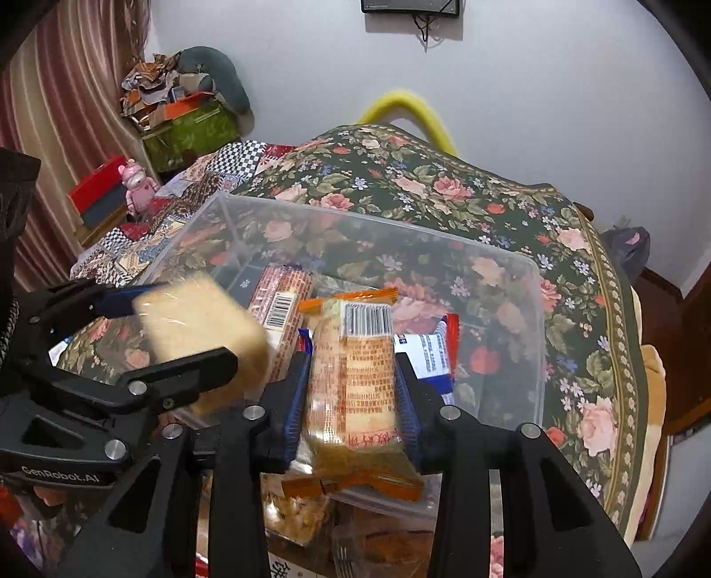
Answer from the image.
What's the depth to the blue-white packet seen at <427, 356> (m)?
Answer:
0.139 meters.
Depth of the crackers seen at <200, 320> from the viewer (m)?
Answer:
0.118 meters.
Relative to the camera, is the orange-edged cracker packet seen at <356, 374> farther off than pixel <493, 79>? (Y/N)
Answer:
N.
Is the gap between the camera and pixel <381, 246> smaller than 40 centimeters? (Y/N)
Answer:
Y.
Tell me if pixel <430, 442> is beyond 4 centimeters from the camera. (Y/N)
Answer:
Y.
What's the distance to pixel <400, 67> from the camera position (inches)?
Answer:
34.2 inches.
